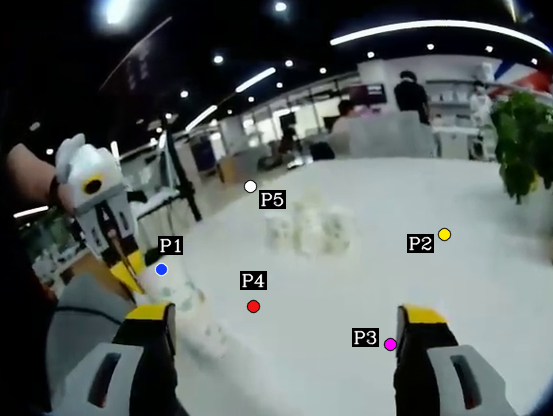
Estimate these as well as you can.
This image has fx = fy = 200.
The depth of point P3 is 6.3 in.
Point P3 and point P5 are 182.6 in apart.
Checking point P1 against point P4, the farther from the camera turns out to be point P4.
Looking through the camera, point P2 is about 11.4 in away.
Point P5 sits 184.7 in from the camera.
